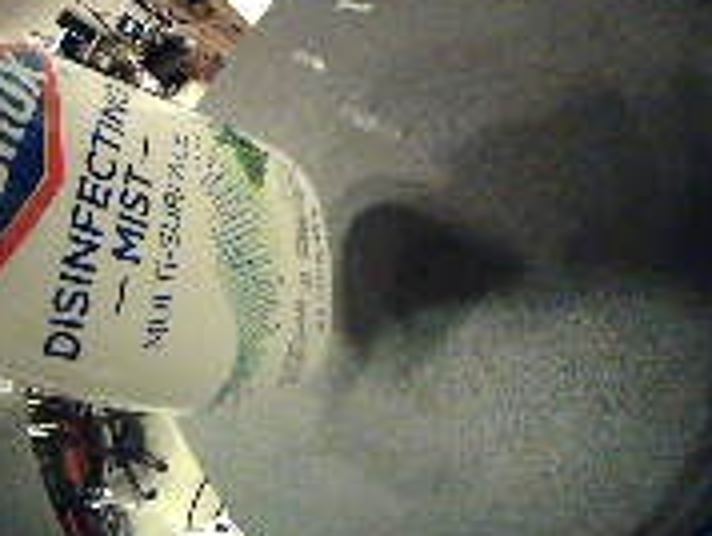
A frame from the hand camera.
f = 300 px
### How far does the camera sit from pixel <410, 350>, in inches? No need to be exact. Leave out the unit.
6

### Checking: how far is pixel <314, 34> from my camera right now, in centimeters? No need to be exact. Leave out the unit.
21

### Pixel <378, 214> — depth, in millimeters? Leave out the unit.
166

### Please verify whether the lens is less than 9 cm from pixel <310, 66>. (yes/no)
No

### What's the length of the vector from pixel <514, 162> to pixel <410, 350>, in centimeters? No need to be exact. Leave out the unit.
10

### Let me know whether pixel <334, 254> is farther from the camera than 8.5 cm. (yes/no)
Yes

